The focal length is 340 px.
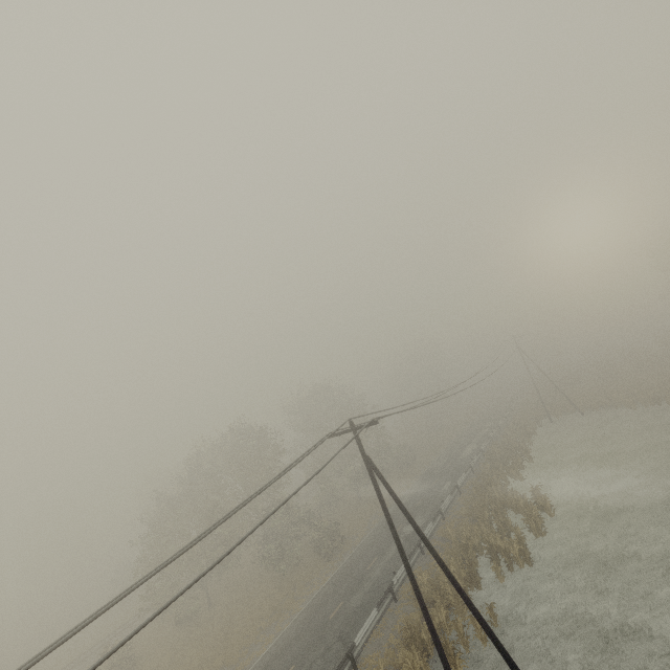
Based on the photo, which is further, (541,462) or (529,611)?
(541,462)

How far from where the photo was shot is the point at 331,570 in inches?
1162

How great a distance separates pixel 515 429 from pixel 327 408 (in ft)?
83.2

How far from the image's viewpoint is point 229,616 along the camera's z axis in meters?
28.3

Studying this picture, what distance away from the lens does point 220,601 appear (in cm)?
3144

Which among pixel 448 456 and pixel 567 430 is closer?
pixel 567 430

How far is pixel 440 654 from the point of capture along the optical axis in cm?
1337

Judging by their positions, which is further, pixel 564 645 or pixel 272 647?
pixel 272 647

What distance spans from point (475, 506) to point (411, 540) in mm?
6109

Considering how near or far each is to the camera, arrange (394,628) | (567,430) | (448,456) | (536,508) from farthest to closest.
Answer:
(448,456) → (567,430) → (536,508) → (394,628)

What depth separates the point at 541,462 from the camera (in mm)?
35000

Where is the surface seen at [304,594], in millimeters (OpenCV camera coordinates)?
(-2519, 21137, 27328)

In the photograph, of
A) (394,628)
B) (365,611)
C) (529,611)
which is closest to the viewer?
(529,611)
